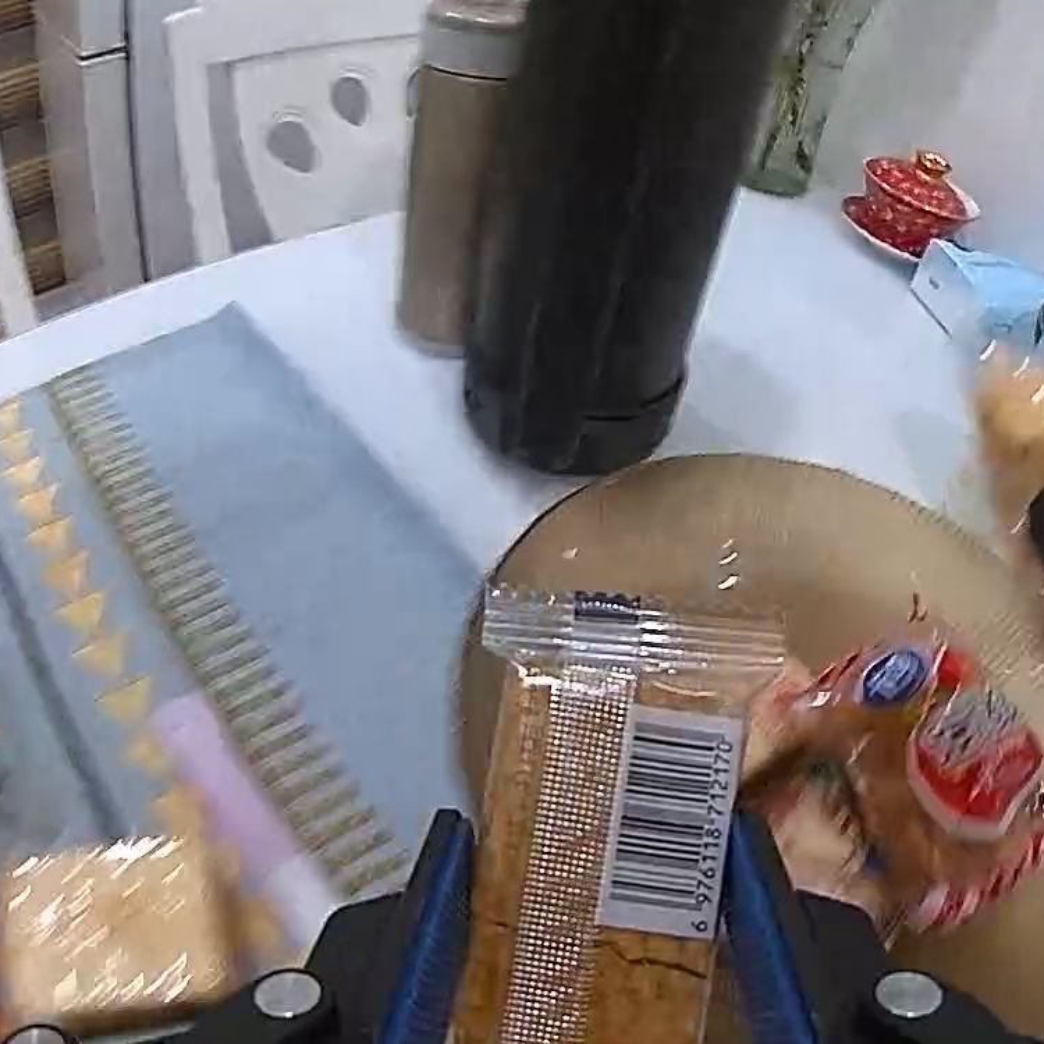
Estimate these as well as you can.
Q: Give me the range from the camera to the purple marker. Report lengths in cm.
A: 29 centimeters
